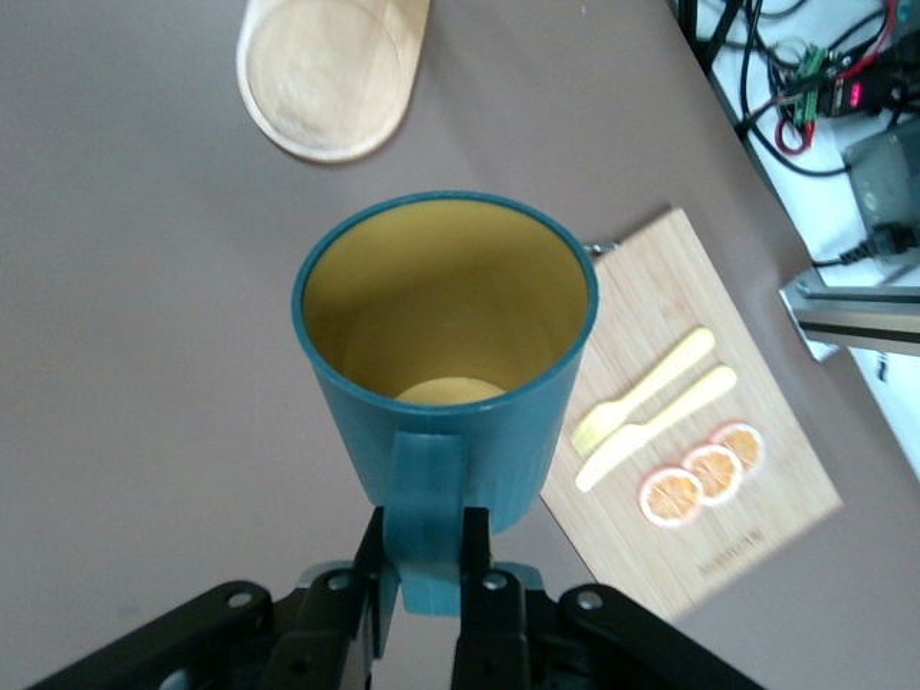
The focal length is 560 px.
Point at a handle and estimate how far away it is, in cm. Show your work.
Location: (720, 380)
Edges: (646, 432), (733, 370)
Size in pixels = √((733 - 646)² + (432 - 370)²) = 107 px
Physical size ≈ 9.6 cm
Depth = focal length · physical size / size in pixels = 560 · 9.6 / 107 = 50.2 cm
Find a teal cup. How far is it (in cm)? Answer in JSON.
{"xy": [446, 305], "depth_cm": 20.4}
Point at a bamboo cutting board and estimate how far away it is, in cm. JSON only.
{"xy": [663, 291], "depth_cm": 48.9}
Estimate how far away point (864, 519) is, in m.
0.557
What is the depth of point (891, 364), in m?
0.536
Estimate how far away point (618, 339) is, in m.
0.490
